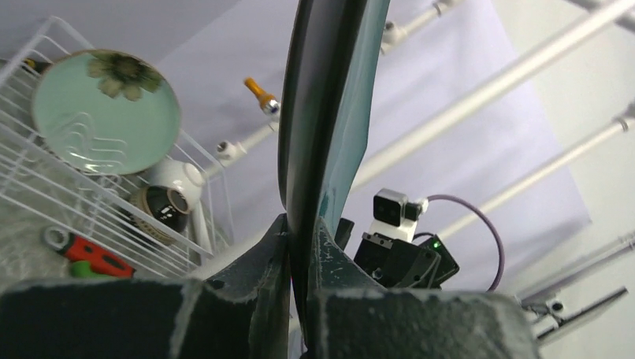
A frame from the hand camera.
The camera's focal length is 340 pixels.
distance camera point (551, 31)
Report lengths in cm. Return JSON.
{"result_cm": 85.3}
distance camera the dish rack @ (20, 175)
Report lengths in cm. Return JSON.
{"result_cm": 44.6}
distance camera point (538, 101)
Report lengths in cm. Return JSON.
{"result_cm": 87.2}
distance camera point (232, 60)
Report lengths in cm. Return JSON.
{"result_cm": 84.3}
